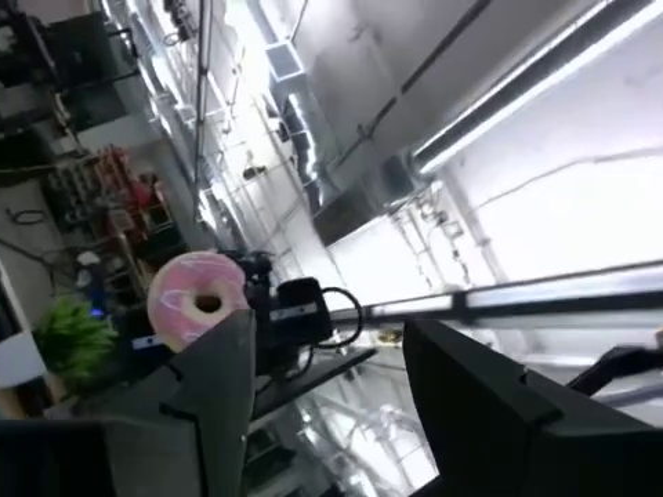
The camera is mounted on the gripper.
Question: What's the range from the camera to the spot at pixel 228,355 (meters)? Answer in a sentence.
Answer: The depth at the spot at pixel 228,355 is 0.08 meters.

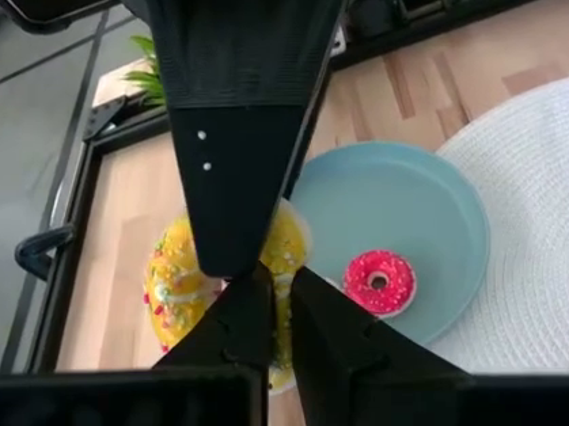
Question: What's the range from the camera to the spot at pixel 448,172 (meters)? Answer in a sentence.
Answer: The depth at the spot at pixel 448,172 is 0.35 meters.

